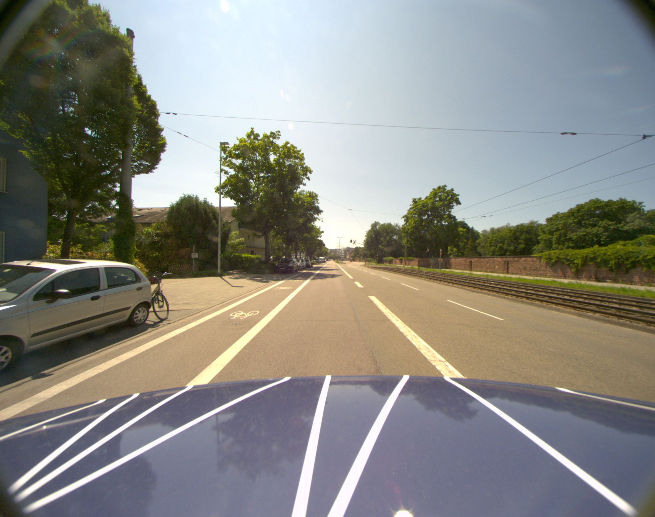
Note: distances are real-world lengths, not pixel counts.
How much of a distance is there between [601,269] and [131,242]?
2951 centimetres

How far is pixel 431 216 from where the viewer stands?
145 feet

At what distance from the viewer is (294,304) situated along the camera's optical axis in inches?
334

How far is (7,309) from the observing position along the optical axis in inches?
131

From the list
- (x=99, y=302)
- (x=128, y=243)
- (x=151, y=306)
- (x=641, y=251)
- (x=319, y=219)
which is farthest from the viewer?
(x=319, y=219)

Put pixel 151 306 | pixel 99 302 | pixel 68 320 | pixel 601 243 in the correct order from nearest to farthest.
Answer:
pixel 68 320
pixel 99 302
pixel 151 306
pixel 601 243

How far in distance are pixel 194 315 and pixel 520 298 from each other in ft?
51.0

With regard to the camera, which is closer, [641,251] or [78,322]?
[78,322]

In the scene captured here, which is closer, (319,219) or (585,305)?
(585,305)

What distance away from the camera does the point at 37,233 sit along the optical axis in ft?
31.0

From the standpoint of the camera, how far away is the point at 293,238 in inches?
1383

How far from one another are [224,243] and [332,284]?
12.4 m

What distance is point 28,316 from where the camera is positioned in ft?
11.1

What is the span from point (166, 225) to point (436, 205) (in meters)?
43.0

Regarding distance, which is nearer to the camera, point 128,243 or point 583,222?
point 128,243

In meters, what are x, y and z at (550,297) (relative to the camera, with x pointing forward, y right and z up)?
(12.40, 11.96, -1.95)

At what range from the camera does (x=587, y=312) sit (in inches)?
361

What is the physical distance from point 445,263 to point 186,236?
130 ft

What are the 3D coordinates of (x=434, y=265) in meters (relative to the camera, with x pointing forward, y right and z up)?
(45.85, 21.03, -0.83)

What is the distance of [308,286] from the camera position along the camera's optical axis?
13.9m

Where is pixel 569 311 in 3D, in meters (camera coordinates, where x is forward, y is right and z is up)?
(9.43, 9.89, -2.05)

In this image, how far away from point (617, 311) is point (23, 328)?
17.3 m

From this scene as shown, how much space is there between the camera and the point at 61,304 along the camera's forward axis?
364 centimetres
